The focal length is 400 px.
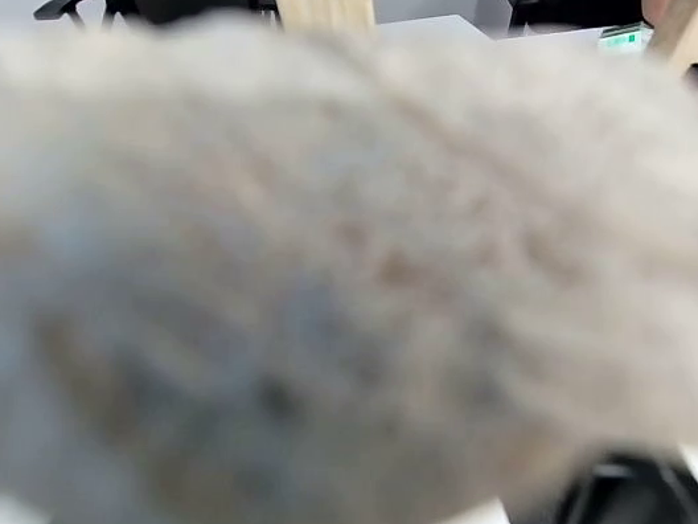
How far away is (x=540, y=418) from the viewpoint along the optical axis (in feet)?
0.216

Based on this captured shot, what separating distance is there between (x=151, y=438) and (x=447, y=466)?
0.155 ft

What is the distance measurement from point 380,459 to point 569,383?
37mm

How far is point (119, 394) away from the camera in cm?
6.7

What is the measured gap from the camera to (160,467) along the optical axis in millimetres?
61

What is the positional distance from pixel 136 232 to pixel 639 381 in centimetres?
10.1

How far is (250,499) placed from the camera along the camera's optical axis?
0.191 feet

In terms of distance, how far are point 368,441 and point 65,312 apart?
59 millimetres

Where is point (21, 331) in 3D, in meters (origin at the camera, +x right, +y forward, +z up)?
(-0.057, 0.072, -0.012)

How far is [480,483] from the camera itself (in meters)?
0.060

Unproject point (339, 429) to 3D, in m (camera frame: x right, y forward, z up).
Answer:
(-0.002, 0.065, -0.028)

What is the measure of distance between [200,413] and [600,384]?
0.070 metres

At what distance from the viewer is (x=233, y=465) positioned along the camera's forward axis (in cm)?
6.1

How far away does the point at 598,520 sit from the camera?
5.7 centimetres

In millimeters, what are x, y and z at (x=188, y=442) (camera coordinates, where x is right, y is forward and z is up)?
(-26, 63, -29)

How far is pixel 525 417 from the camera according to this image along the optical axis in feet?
0.217

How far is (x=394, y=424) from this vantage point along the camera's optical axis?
0.065 meters
